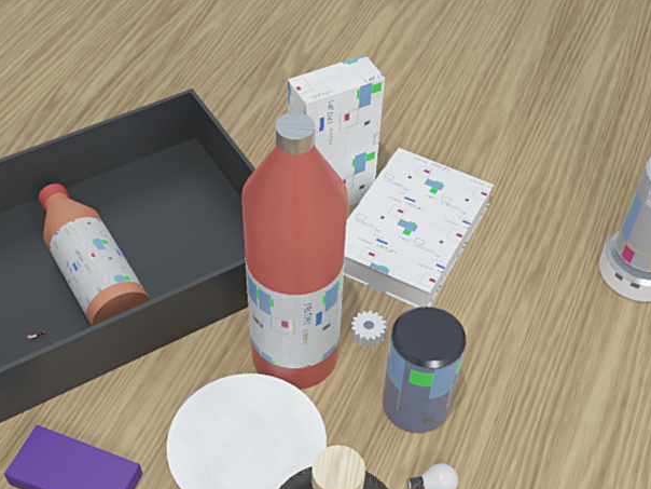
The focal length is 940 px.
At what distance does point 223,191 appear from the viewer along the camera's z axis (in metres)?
1.089

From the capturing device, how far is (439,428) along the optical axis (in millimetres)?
902

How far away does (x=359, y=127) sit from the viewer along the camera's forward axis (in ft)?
3.256

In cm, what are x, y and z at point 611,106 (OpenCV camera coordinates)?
(36.7, -17.7, 120.7)

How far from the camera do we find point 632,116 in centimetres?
119.6

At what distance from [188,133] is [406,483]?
1.673 feet

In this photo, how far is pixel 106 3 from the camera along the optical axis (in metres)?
1.318

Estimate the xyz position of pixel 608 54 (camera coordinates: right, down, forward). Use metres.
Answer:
(0.383, -0.257, 1.274)

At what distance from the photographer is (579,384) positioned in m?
0.937

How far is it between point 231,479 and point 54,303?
278mm

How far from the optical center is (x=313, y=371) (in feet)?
2.974

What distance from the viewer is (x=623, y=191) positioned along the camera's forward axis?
3.642 feet

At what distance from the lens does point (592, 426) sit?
2.975 feet

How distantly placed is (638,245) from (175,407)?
496mm

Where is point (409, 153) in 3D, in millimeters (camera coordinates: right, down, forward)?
(97, -105, 1094)
